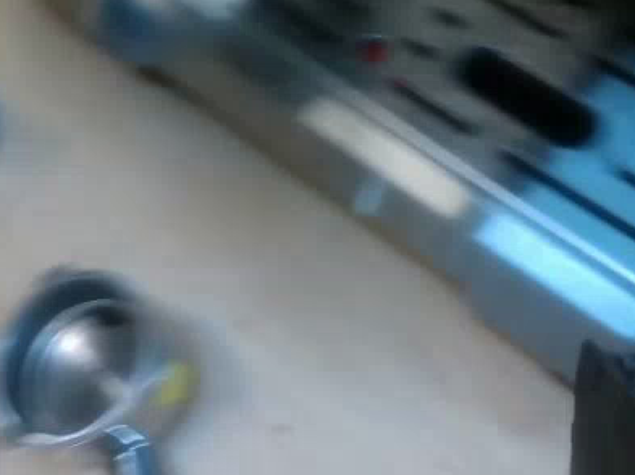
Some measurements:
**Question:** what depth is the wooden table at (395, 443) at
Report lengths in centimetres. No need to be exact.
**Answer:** 35 centimetres

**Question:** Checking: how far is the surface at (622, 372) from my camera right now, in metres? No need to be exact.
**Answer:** 0.10 metres

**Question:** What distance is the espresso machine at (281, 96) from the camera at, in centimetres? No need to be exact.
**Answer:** 35 centimetres

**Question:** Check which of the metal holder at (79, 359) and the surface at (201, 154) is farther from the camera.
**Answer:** the surface at (201, 154)

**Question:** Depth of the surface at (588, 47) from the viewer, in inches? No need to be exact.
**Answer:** 13 inches

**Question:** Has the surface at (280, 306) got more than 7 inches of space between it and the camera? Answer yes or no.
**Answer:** yes

